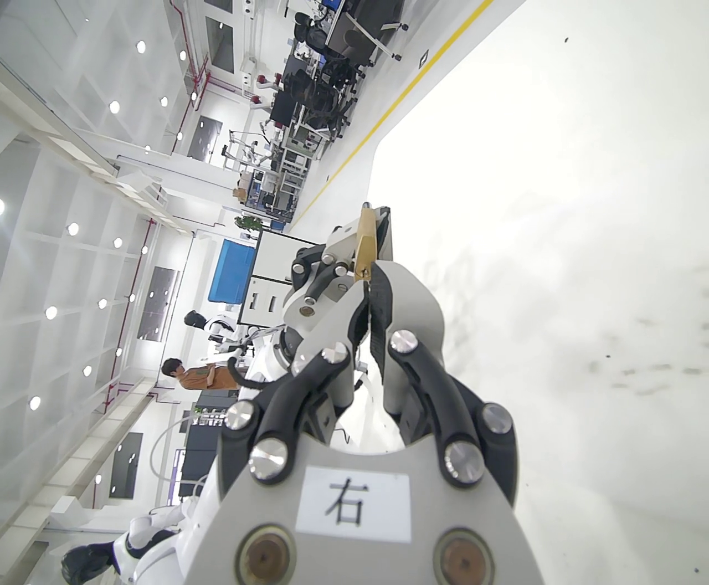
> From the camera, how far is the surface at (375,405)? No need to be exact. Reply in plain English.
Somewhere near 386 mm.
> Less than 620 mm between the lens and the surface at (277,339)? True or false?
true
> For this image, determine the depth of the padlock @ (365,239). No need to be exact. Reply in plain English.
The camera is 142 mm from the padlock @ (365,239).
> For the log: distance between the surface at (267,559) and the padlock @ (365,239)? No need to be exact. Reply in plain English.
They're about 123 mm apart.
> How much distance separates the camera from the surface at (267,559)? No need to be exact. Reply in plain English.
Roughly 42 mm.
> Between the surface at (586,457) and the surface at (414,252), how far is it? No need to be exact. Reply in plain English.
About 261 mm, straight-line.
